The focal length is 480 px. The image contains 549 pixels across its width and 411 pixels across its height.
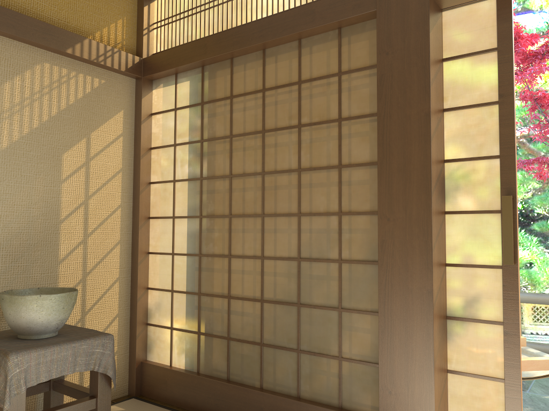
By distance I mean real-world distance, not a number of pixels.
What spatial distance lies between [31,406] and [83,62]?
2.14m

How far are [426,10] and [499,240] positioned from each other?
3.62 feet

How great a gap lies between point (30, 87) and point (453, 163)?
241cm

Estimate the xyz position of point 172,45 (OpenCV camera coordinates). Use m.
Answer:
(-0.72, -1.13, 3.35)

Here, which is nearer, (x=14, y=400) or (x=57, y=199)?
(x=14, y=400)

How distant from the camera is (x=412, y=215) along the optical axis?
218 centimetres

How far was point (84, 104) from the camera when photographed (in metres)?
3.09

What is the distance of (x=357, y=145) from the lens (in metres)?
2.46

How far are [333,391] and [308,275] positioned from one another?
24.0 inches

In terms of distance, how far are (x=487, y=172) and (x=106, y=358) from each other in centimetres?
206

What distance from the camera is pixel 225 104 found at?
302cm

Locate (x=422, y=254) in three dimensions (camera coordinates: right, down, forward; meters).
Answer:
(0.67, 0.22, 2.14)

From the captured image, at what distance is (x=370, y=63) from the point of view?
2.44m

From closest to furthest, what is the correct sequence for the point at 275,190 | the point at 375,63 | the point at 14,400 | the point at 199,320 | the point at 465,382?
the point at 14,400
the point at 465,382
the point at 375,63
the point at 275,190
the point at 199,320

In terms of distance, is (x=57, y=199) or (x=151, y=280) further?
(x=151, y=280)

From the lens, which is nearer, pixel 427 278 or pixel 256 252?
pixel 427 278

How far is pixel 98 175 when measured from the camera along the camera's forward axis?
3.16 meters

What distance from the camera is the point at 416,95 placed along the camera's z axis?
7.20 feet

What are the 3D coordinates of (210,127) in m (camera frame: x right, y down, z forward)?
(-0.42, -0.51, 3.09)

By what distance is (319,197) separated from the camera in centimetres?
258

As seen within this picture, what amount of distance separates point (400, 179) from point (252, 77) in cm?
119

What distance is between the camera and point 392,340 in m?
2.20

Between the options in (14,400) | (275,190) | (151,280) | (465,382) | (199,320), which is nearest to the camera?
(14,400)
